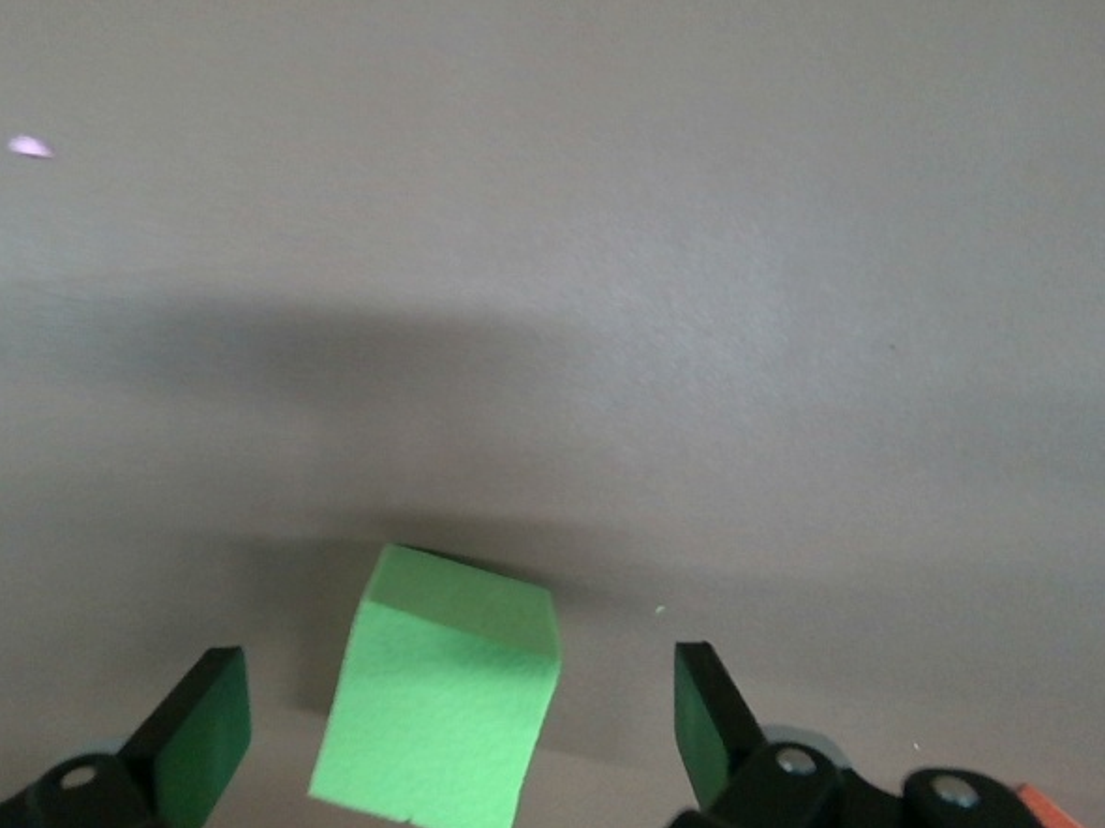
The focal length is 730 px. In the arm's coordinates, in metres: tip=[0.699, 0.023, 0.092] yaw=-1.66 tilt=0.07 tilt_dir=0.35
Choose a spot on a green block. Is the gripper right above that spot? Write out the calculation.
Green block: at (450, 675)
Where the gripper would land: (484, 543)
Error right in the picture ≈ -0.006 m
Error up in the picture ≈ -0.021 m
Picture right, in the arm's axes = (cos(yaw), sin(yaw)) = (cos(-1.66), sin(-1.66)) = (-0.089, -0.996)
Picture up, in the arm's axes = (-sin(yaw), cos(yaw)) = (0.996, -0.089)
Move = error right * picture right + error up * picture up = -0.006 * (-0.089, -0.996) + (-0.021) * (0.996, -0.089) = (-0.020, 0.008) m
Target = tip + move = (0.699, 0.023) + (-0.020, 0.008) = (0.679, 0.031) m
Length of the move = sqrt((-0.020)^2 + 0.008^2) = 0.022 m
Lined up (within 0.02 m)? 0.022 >= 0.02, so no
